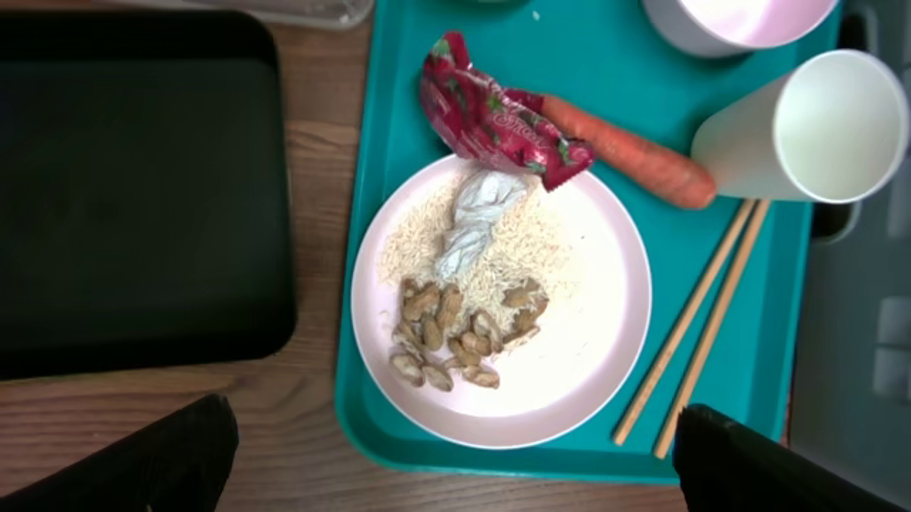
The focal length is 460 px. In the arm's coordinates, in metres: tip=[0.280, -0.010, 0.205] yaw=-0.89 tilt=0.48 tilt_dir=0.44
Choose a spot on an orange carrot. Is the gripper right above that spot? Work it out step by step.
Orange carrot: at (634, 151)
Going straight down, the gripper lands at: (416, 315)
Error right in the picture ≈ 0.132 m
Error up in the picture ≈ 0.103 m
Picture right, in the arm's axes = (cos(yaw), sin(yaw)) = (cos(-0.89), sin(-0.89)) = (0.629, -0.777)
Picture up, in the arm's axes = (-sin(yaw), cos(yaw)) = (0.777, 0.629)
Move = error right × picture right + error up × picture up = 0.132 × (0.629, -0.777) + 0.103 × (0.777, 0.629) = (0.163, -0.038) m
New position = tip + move = (0.280, -0.010) + (0.163, -0.038) = (0.443, -0.048) m
Length of the move = √(0.163² + (-0.038)²) = 0.167 m
Lined up (within 0.02 m)? 0.167 ≥ 0.02, so no
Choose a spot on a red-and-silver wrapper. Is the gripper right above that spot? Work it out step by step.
Red-and-silver wrapper: at (491, 118)
Going straight down, the gripper lands at: (416, 315)
Error right in the picture ≈ 0.034 m
Error up in the picture ≈ 0.105 m
Picture right, in the arm's axes = (cos(yaw), sin(yaw)) = (cos(-0.89), sin(-0.89)) = (0.629, -0.777)
Picture up, in the arm's axes = (-sin(yaw), cos(yaw)) = (0.777, 0.629)
Move = error right × picture right + error up × picture up = 0.034 × (0.629, -0.777) + 0.105 × (0.777, 0.629) = (0.103, 0.040) m
New position = tip + move = (0.280, -0.010) + (0.103, 0.040) = (0.383, 0.030) m
Length of the move = √(0.103² + 0.040²) = 0.110 m
Lined up (within 0.02 m)? 0.110 ≥ 0.02, so no
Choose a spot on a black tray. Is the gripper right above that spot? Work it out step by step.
Black tray: at (134, 185)
Going straight down, the gripper lands at: (416, 315)
Error right in the picture ≈ -0.169 m
Error up in the picture ≈ 0.076 m
Picture right, in the arm's axes = (cos(yaw), sin(yaw)) = (cos(-0.89), sin(-0.89)) = (0.629, -0.777)
Picture up, in the arm's axes = (-sin(yaw), cos(yaw)) = (0.777, 0.629)
Move = error right × picture right + error up × picture up = -0.169 × (0.629, -0.777) + 0.076 × (0.777, 0.629) = (-0.047, 0.179) m
New position = tip + move = (0.280, -0.010) + (-0.047, 0.179) = (0.233, 0.169) m
Length of the move = √((-0.047)² + 0.179²) = 0.185 m
Lined up (within 0.02 m)? 0.185 ≥ 0.02, so no
